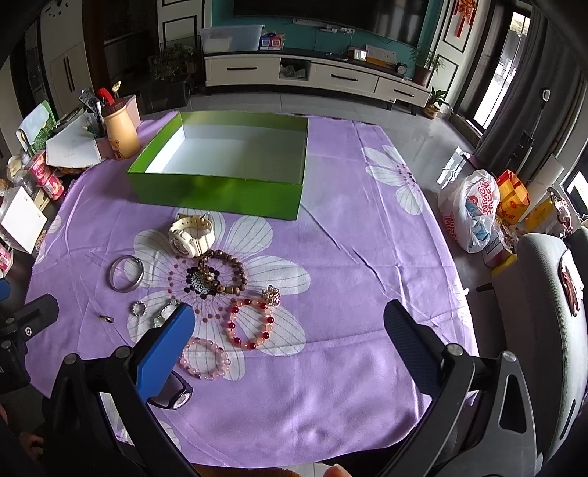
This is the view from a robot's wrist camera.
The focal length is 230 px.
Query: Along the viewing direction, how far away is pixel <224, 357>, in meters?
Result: About 0.222 m.
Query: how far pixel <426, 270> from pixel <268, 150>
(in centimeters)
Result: Straight line: 36.3 cm.
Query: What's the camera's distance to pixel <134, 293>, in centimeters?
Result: Roughly 24.7 cm from the viewpoint.
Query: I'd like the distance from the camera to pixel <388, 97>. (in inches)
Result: Depth: 64.0 in.
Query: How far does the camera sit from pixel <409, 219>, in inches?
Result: The camera is 14.6 in from pixel <409, 219>.
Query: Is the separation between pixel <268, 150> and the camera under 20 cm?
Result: Nope
